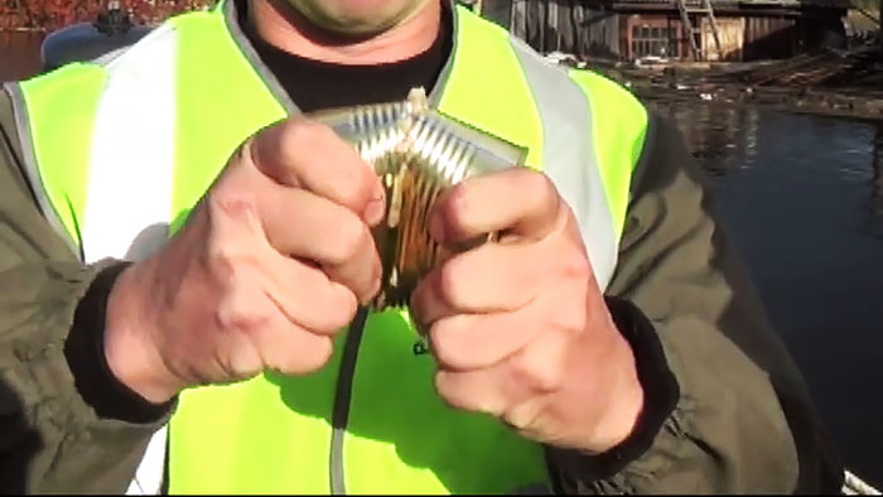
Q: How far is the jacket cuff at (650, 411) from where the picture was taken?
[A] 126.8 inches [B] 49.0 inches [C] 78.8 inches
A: [B] 49.0 inches
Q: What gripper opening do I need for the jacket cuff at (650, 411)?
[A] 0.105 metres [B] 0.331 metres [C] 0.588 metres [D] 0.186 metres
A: [A] 0.105 metres
